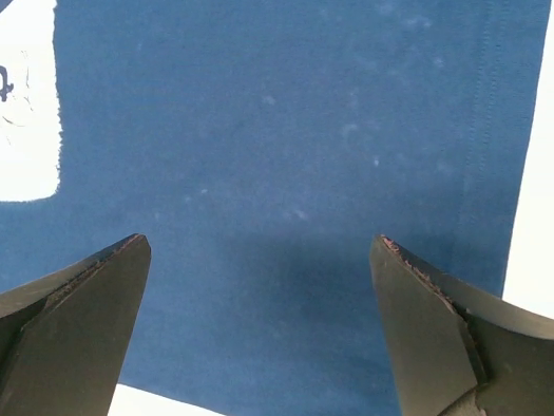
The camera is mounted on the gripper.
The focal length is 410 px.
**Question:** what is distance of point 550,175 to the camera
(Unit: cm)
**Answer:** Roughly 18.3 cm

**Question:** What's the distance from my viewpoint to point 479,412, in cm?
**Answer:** Roughly 7.2 cm

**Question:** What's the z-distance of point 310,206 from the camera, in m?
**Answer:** Roughly 0.217 m

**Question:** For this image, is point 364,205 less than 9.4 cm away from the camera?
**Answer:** No

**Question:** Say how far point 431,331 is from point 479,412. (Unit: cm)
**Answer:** Roughly 2.3 cm

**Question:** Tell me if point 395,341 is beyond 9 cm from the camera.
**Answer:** Yes

